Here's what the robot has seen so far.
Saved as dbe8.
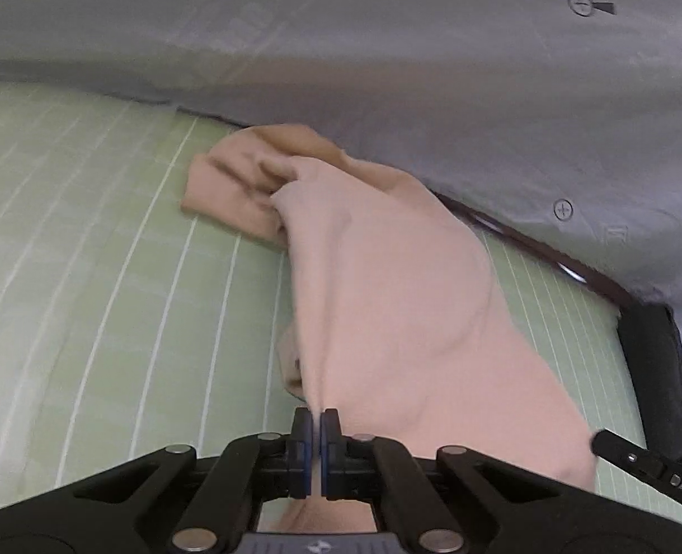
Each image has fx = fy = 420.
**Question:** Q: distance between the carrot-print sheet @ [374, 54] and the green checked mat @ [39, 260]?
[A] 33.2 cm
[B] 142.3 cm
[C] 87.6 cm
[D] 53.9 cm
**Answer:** [A] 33.2 cm

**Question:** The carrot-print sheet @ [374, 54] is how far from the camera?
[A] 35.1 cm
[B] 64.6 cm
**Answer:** [A] 35.1 cm

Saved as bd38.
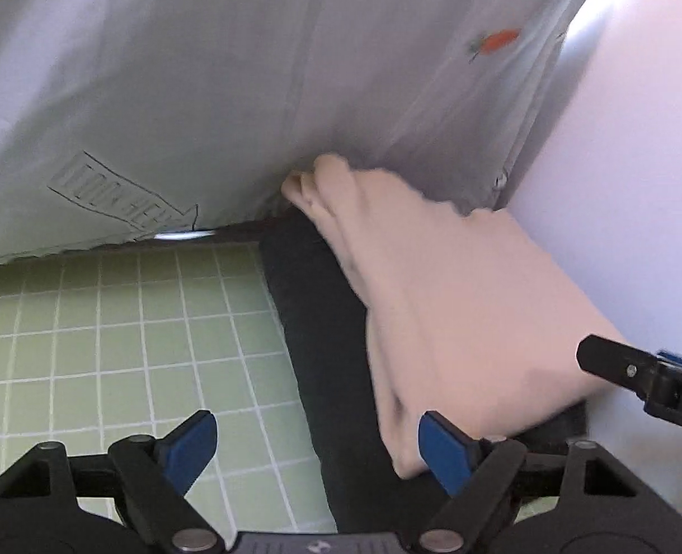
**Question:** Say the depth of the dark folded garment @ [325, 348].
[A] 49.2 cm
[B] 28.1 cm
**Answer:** [B] 28.1 cm

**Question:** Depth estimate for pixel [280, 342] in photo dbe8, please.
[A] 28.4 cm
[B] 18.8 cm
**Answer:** [A] 28.4 cm

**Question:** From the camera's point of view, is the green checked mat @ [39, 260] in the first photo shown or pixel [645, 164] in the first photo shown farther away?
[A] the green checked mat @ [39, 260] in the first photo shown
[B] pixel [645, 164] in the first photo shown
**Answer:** [B] pixel [645, 164] in the first photo shown

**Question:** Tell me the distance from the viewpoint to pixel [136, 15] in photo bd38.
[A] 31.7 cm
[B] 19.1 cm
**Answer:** [B] 19.1 cm

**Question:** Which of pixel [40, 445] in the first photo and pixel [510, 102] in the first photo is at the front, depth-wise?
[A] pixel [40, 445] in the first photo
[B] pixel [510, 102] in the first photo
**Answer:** [A] pixel [40, 445] in the first photo

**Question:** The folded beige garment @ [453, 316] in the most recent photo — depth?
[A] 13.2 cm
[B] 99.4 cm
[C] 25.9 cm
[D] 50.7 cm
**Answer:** [C] 25.9 cm

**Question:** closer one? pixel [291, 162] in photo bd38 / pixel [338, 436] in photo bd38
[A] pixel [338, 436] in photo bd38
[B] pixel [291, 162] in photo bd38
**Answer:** [A] pixel [338, 436] in photo bd38

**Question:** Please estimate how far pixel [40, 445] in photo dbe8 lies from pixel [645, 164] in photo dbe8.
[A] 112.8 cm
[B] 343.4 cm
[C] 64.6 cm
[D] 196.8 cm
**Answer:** [C] 64.6 cm

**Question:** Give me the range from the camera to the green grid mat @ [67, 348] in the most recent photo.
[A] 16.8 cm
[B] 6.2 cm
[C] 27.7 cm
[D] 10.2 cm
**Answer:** [C] 27.7 cm

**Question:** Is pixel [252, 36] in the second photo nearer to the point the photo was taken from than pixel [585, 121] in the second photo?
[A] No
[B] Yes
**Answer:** [B] Yes

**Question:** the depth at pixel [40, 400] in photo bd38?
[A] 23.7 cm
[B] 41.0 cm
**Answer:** [A] 23.7 cm

